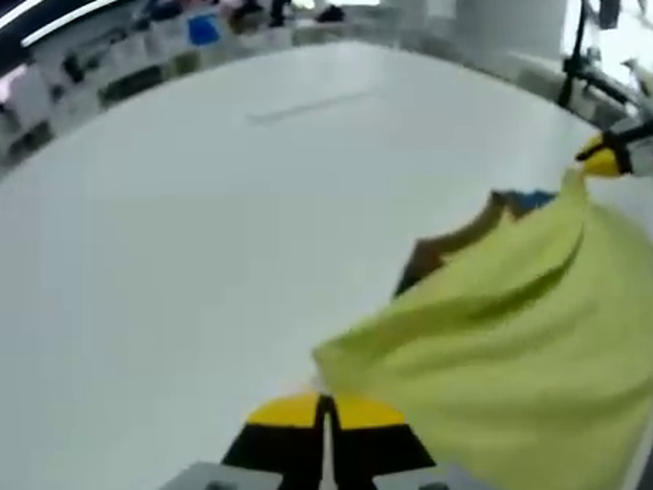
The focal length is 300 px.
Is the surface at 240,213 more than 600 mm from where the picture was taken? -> No.
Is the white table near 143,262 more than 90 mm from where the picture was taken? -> Yes.
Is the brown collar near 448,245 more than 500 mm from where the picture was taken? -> No.
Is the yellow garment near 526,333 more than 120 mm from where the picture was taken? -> Yes.
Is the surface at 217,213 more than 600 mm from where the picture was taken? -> No.
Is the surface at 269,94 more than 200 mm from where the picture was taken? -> Yes.
